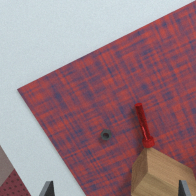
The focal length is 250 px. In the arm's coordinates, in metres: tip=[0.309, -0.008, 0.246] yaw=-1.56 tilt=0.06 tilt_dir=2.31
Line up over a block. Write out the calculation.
Block: at (160, 175)
Where the gripper would land: (126, 108)
Error right in the picture ~ 0.041 m
Error up in the picture ~ -0.061 m
Picture right, in the arm's axes = (cos(yaw), sin(yaw)) = (cos(-1.56), sin(-1.56)) = (0.011, -1.000)
Picture up, in the arm's axes = (-sin(yaw), cos(yaw)) = (1.000, 0.011)
Move = error right * picture right + error up * picture up = 0.041 * (0.011, -1.000) + (-0.061) * (1.000, 0.011) = (-0.061, -0.042) m
Target = tip + move = (0.309, -0.008) + (-0.061, -0.042) = (0.248, -0.050) m
Length of the move = sqrt((-0.061)**2 + (-0.042)**2) = 0.074 m
Lined up already (within 0.02 m)? 0.074 >= 0.02, so no
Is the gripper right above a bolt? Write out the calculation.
Bolt: at (144, 126)
Where the gripper would land: (126, 108)
Error right in the picture ~ 0.023 m
Error up in the picture ~ -0.020 m
Picture right, in the arm's axes = (cos(yaw), sin(yaw)) = (cos(-1.56), sin(-1.56)) = (0.011, -1.000)
Picture up, in the arm's axes = (-sin(yaw), cos(yaw)) = (1.000, 0.011)
Move = error right * picture right + error up * picture up = 0.023 * (0.011, -1.000) + (-0.020) * (1.000, 0.011) = (-0.020, -0.023) m
Target = tip + move = (0.309, -0.008) + (-0.020, -0.023) = (0.289, -0.031) m
Length of the move = sqrt((-0.020)**2 + (-0.023)**2) = 0.030 m
Lined up (within 0.02 m)? 0.030 >= 0.02, so no
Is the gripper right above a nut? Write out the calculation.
Nut: at (104, 137)
Where the gripper would land: (126, 108)
Error right in the picture ~ -0.029 m
Error up in the picture ~ -0.041 m
Picture right, in the arm's axes = (cos(yaw), sin(yaw)) = (cos(-1.56), sin(-1.56)) = (0.011, -1.000)
Picture up, in the arm's axes = (-sin(yaw), cos(yaw)) = (1.000, 0.011)
Move = error right * picture right + error up * picture up = -0.029 * (0.011, -1.000) + (-0.041) * (1.000, 0.011) = (-0.041, 0.029) m
Target = tip + move = (0.309, -0.008) + (-0.041, 0.029) = (0.268, 0.021) m
Length of the move = sqrt((-0.041)**2 + 0.029**2) = 0.050 m
Lined up (within 0.02 m)? 0.050 >= 0.02, so no
